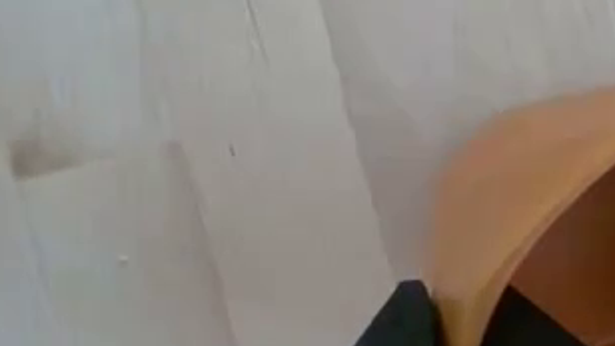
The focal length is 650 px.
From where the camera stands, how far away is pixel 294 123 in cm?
17.7

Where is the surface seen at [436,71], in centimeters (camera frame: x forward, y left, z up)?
(17.3, -3.5, 2.7)

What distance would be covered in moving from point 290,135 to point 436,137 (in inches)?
1.54

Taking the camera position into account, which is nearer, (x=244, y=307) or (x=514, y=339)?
(x=514, y=339)

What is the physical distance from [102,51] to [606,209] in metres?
0.141

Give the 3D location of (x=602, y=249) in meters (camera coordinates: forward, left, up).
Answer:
(0.164, -0.078, -0.020)

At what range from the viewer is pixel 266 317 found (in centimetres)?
17.9

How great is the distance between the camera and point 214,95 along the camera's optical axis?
0.179 meters

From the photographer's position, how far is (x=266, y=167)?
178 mm

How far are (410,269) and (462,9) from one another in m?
0.071

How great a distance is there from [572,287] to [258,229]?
0.282ft

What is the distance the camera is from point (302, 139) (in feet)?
0.581

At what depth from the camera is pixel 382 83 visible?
0.175m

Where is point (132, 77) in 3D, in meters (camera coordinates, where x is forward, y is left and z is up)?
(0.182, 0.046, 0.025)

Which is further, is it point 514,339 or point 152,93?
point 152,93

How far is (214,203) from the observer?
18.0 centimetres

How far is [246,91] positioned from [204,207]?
0.033 m

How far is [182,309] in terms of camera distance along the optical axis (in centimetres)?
18.1

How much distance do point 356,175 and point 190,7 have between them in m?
0.063

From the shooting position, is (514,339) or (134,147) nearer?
(514,339)

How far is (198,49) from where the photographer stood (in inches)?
7.08
